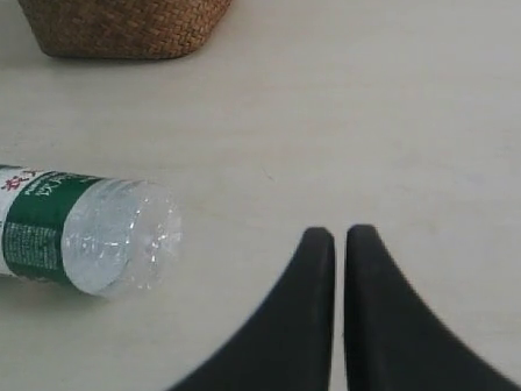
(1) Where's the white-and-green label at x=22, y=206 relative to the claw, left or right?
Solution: left
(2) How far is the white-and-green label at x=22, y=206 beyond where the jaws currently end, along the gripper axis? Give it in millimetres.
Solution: 157 millimetres
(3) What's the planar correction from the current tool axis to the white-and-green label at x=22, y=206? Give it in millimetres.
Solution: 159 millimetres left; 73 millimetres down
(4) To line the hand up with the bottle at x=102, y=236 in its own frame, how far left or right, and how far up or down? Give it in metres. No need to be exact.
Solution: 0.12 metres left; 0.09 metres down
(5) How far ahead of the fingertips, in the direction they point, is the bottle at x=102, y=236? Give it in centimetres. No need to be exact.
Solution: 15 centimetres
